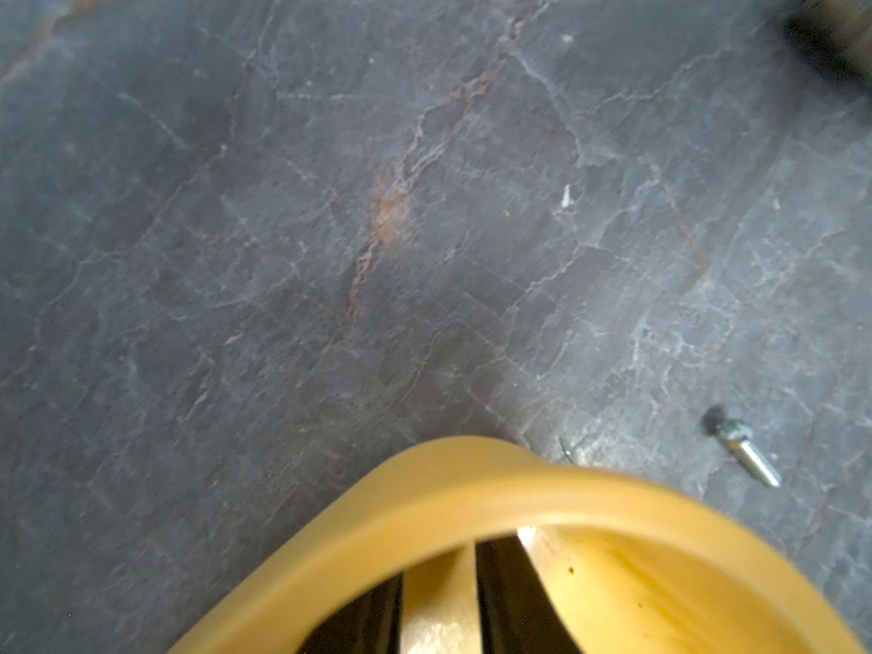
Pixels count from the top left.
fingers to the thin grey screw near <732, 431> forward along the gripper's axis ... 2.2 centimetres
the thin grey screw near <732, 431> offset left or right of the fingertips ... right: 9.2 centimetres
